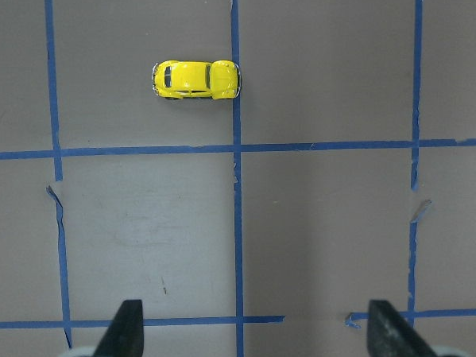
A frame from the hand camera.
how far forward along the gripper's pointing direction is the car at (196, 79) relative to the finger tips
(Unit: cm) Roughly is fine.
30 cm or so.
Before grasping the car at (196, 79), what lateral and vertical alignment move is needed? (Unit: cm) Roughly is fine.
5 cm left and 14 cm up in the gripper's frame.
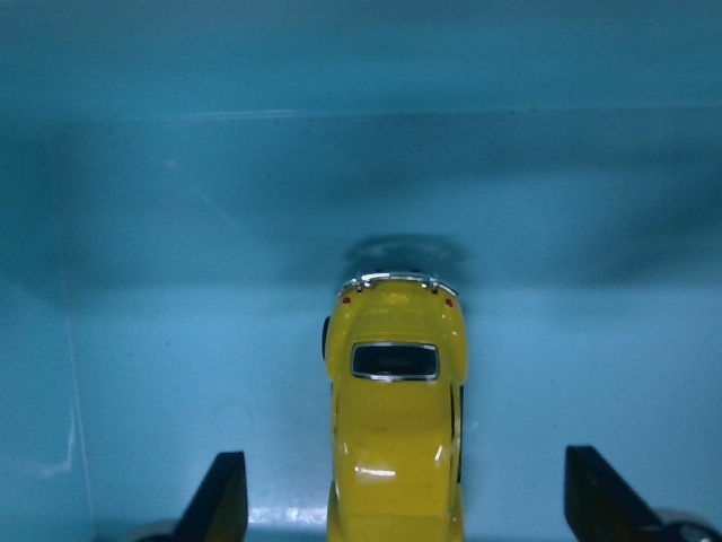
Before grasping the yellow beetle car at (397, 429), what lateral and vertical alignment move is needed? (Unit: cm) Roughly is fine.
0 cm left and 1 cm up in the gripper's frame.
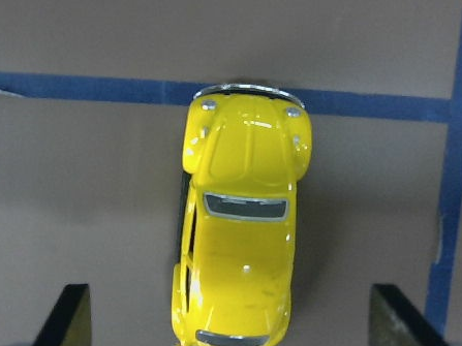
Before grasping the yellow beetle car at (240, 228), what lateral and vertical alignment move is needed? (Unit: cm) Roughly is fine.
1 cm right and 2 cm up in the gripper's frame.
